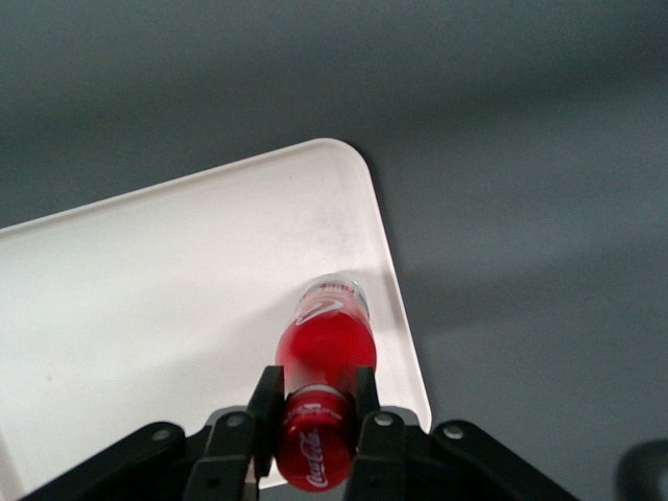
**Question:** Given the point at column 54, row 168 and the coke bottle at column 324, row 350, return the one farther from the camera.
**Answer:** point at column 54, row 168

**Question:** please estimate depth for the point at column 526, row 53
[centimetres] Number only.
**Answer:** 29.8

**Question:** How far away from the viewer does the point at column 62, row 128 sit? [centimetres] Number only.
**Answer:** 31.1

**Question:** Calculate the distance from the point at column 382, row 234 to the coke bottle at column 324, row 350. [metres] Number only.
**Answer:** 0.154

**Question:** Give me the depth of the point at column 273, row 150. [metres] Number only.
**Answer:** 0.311

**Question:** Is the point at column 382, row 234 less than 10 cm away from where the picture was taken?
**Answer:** No

